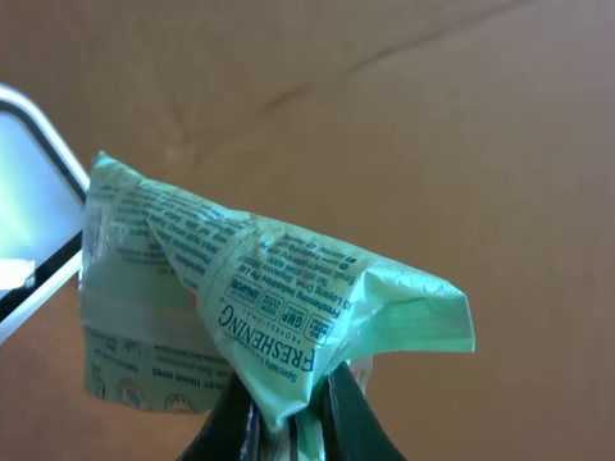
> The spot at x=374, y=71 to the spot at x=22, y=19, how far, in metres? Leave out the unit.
0.196
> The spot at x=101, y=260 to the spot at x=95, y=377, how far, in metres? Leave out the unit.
0.033
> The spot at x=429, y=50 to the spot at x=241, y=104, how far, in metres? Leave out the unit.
0.117
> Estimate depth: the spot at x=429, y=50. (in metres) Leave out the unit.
0.248
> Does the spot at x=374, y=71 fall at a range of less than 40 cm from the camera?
Yes
